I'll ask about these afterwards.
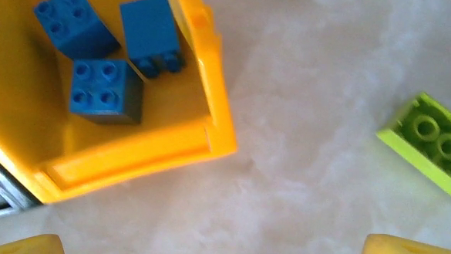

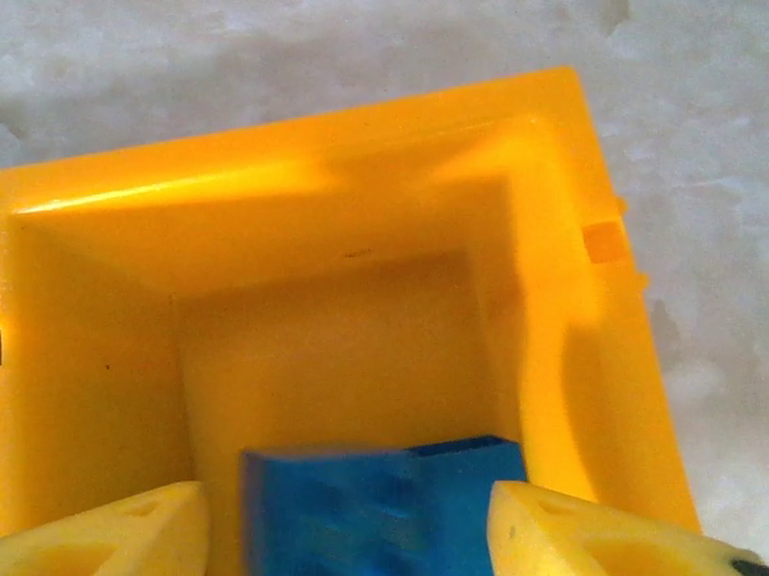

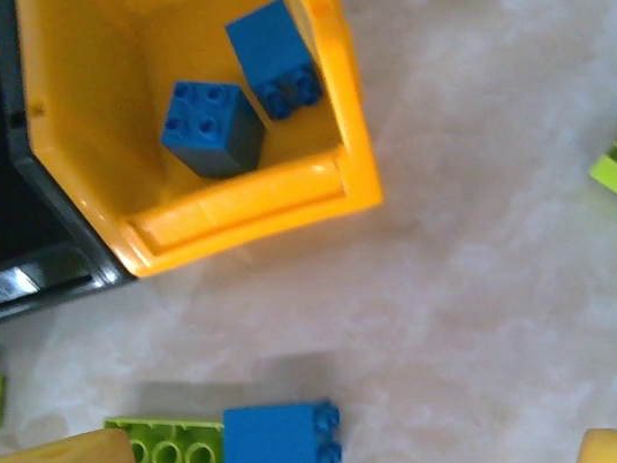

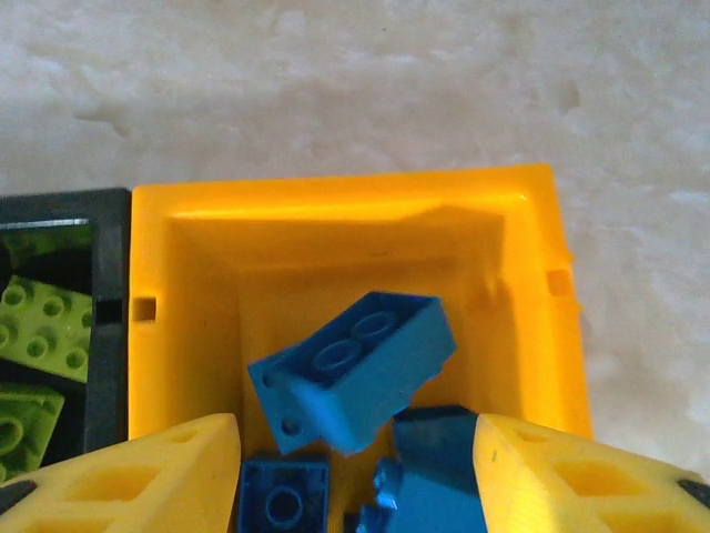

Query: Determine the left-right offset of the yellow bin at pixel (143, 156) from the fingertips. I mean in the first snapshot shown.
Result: 3.9 centimetres to the left, roughly.
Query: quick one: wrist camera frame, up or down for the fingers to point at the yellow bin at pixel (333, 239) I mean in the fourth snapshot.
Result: Shift up.
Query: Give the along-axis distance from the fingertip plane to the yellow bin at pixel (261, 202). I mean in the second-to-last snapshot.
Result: Roughly 12.0 centimetres ahead of the tips.
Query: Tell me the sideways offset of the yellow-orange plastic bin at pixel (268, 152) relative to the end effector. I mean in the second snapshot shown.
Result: Should be 1.5 centimetres to the left.
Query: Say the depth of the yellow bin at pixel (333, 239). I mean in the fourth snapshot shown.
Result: Its depth is about 15.0 centimetres.
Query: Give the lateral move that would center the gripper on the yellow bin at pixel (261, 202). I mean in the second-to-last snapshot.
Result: For the yellow bin at pixel (261, 202): 3.9 centimetres to the left.
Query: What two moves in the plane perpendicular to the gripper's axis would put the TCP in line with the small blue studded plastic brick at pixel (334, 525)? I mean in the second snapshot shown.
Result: Go 0.3 centimetres to the left and 2.2 centimetres down.
